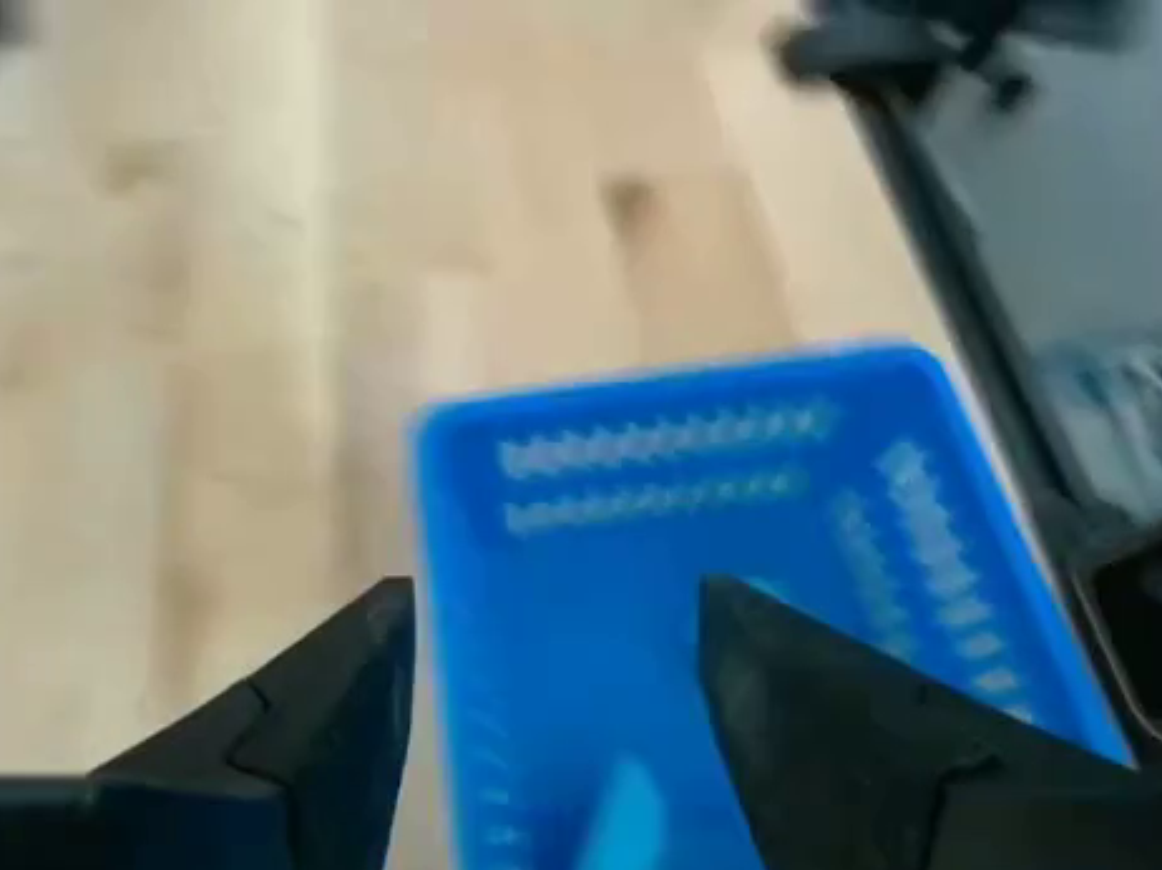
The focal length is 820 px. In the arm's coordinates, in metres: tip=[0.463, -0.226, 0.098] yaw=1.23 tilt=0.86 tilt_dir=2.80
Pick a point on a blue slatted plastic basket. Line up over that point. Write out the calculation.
Blue slatted plastic basket: at (788, 473)
Going straight down, the gripper lands at: (521, 732)
Error right in the image ~ 0.066 m
Error up in the image ~ 0.056 m
Image right, in the arm's axes = (cos(yaw), sin(yaw)) = (cos(1.23), sin(1.23)) = (0.334, 0.942)
Image up, in the arm's axes = (-sin(yaw), cos(yaw)) = (-0.942, 0.334)
Move = error right * image right + error up * image up = 0.066 * (0.334, 0.942) + 0.056 * (-0.942, 0.334) = (-0.031, 0.081) m
New position = tip + move = (0.463, -0.226) + (-0.031, 0.081) = (0.432, -0.145) m
Length of the move = sqrt((-0.031)**2 + 0.081**2) = 0.087 m
Lined up before moving (within 0.02 m)? 0.087 >= 0.02, so no
